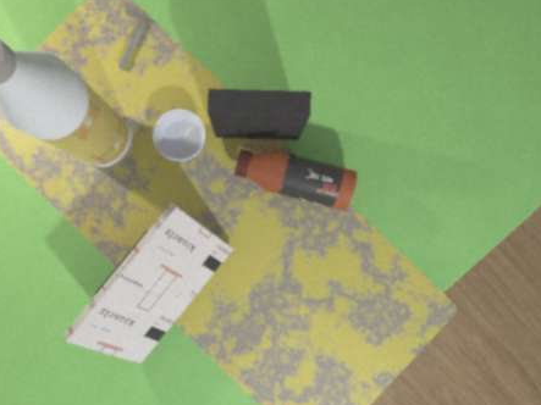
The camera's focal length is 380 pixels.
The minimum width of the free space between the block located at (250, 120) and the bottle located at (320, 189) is 18 mm.
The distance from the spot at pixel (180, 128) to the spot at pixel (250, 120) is 105 mm.
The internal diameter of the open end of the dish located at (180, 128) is 54 mm.
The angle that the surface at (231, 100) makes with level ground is 0°.
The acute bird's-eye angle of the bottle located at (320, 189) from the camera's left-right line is 14°.
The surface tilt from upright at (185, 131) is 90°.
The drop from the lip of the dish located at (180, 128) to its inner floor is 18 mm.
